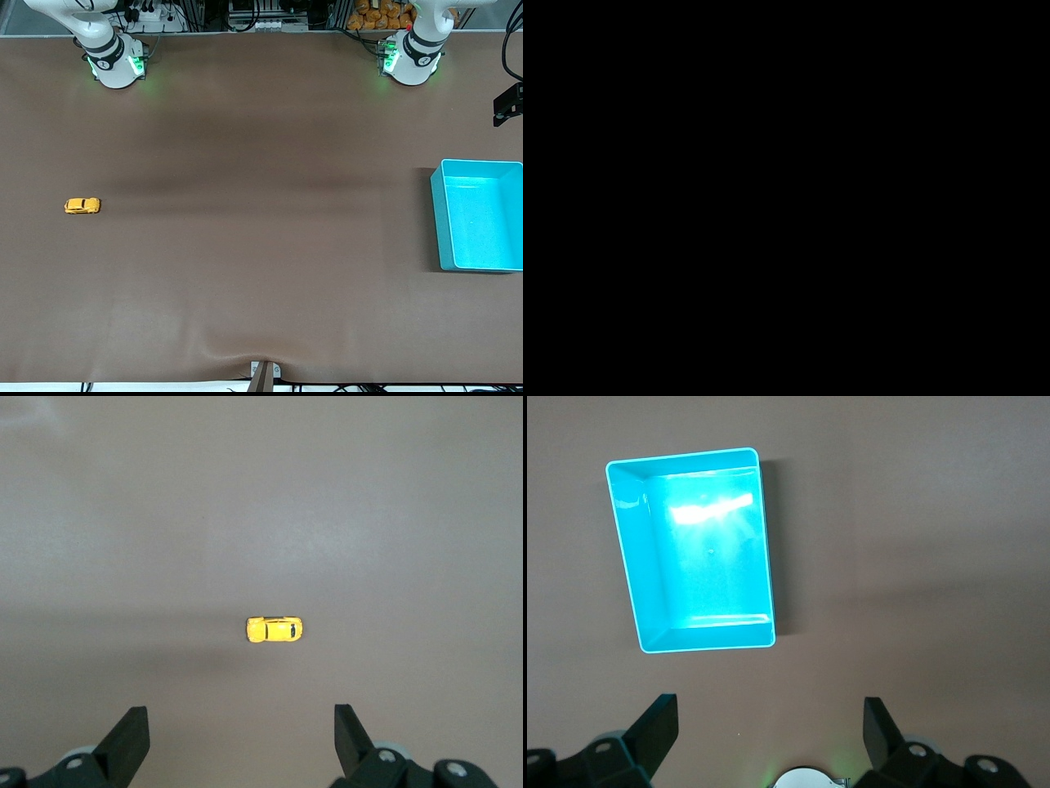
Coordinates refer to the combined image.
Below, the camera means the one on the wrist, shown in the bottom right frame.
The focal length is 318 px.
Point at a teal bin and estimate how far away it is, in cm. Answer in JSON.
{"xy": [682, 456], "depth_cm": 48.3}
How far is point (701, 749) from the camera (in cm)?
71.6
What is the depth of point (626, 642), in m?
0.662
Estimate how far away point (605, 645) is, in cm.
66.5
